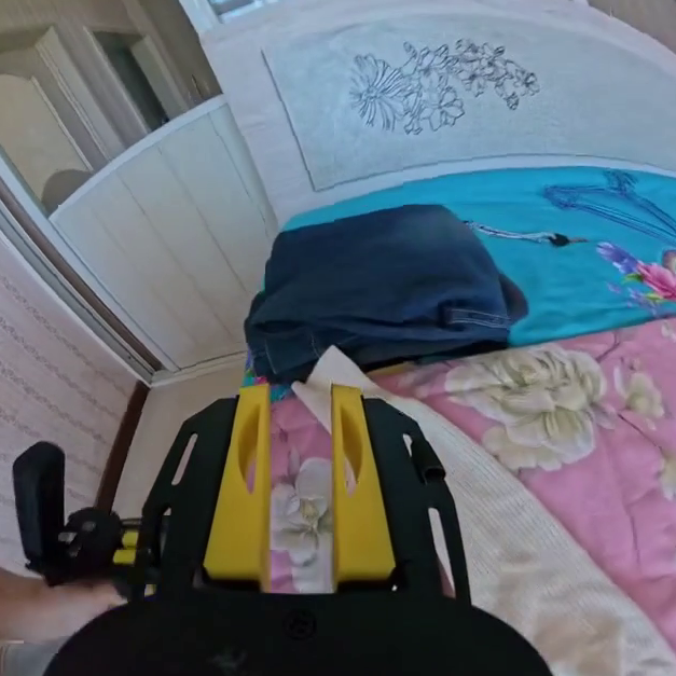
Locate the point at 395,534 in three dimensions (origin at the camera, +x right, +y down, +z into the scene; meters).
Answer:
(0.014, 0.044, 0.060)

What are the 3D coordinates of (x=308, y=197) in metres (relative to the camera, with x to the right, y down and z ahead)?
(-0.058, -0.312, 0.646)

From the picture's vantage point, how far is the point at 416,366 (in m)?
0.317

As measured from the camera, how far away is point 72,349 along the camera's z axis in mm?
949

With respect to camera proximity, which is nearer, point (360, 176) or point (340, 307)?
point (340, 307)

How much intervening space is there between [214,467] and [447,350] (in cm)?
29.7

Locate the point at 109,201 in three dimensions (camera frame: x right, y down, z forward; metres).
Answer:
(-0.667, -0.449, 0.722)

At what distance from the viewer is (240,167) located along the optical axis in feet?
2.429

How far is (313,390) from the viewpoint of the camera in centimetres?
31.9

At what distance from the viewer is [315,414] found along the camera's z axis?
1.003 feet

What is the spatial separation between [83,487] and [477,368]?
1.464m

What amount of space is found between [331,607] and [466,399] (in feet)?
0.870

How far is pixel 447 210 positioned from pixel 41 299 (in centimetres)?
132.6

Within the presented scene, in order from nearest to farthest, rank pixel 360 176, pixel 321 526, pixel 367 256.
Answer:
1. pixel 321 526
2. pixel 367 256
3. pixel 360 176

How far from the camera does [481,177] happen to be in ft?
1.938

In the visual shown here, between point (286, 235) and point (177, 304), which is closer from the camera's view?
point (286, 235)

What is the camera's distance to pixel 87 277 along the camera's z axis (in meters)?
0.891

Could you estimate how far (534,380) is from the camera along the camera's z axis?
0.901 feet

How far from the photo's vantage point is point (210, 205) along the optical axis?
80.8 cm

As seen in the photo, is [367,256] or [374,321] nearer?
[374,321]

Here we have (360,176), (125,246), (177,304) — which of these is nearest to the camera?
(360,176)

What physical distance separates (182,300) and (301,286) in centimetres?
89.9

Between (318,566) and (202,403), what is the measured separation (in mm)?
1142
